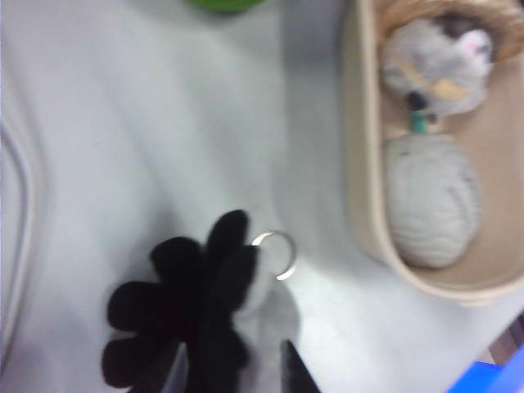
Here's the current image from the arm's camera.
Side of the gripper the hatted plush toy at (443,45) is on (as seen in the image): right
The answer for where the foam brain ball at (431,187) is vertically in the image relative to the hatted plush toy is down.
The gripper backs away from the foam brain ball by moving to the left.
